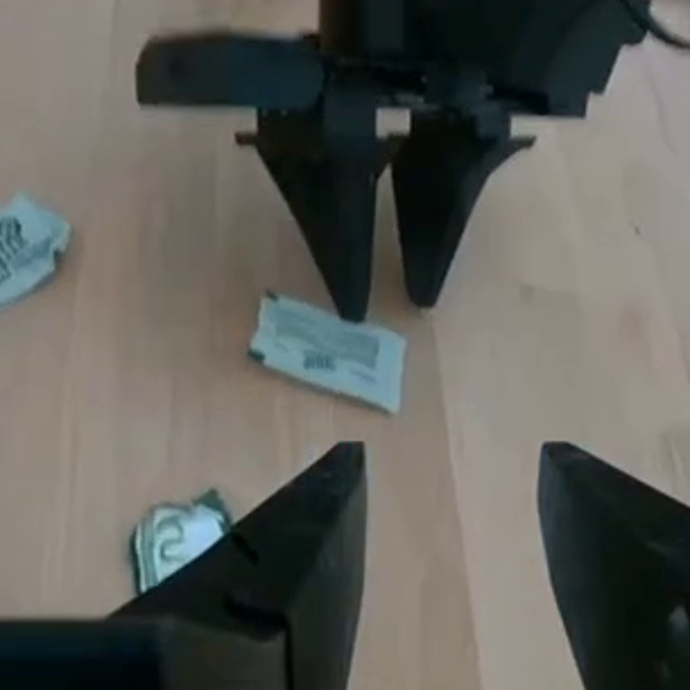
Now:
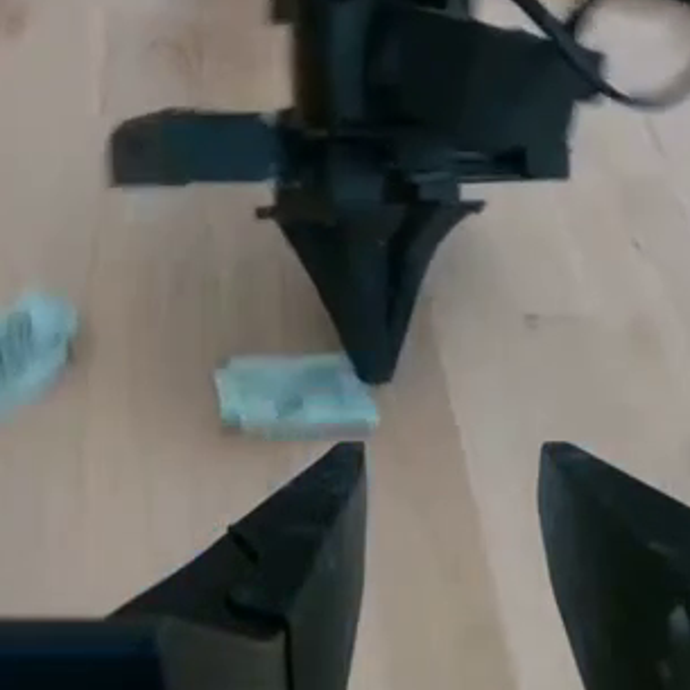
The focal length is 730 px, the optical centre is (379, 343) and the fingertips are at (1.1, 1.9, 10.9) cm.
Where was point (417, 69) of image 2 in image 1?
out of view
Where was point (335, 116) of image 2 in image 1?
[369, 45]
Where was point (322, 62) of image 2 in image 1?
out of view
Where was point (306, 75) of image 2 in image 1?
[337, 0]
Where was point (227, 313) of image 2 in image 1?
[222, 243]
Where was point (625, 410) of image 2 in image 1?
[605, 394]
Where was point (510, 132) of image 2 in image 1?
[552, 74]
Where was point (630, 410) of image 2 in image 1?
[609, 395]
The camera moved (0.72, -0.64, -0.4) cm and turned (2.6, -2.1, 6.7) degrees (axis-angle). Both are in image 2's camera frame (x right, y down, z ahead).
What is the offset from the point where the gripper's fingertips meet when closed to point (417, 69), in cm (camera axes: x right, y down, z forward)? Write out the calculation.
Same point in image 1: out of view, so can't triangulate
Estimated depth: about 23.1 cm
Right of the camera = (x - centre x) * depth / focal length = (417 - 379) * 23.1 / 730 = 1.2 cm
Down from the camera = (y - centre y) * depth / focal length = (69 - 343) * 23.1 / 730 = -8.7 cm
Offset = (right, down, depth) - fingertips = (1.2, -8.7, 23.1) - (1.1, 1.9, 10.9) = (0.1, -10.6, 12.2) cm
Between the fingers? no
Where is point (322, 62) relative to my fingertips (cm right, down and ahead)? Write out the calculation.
Same point in image 1: out of view, so can't triangulate
Estimated depth: about 23.6 cm
Right of the camera = (x - centre x) * depth / focal length = (322 - 379) * 23.6 / 730 = -1.8 cm
Down from the camera = (y - centre y) * depth / focal length = (62 - 343) * 23.6 / 730 = -9.1 cm
Offset = (right, down, depth) - fingertips = (-1.8, -9.1, 23.6) - (1.1, 1.9, 10.9) = (-2.9, -11.0, 12.7) cm
Between the fingers? no
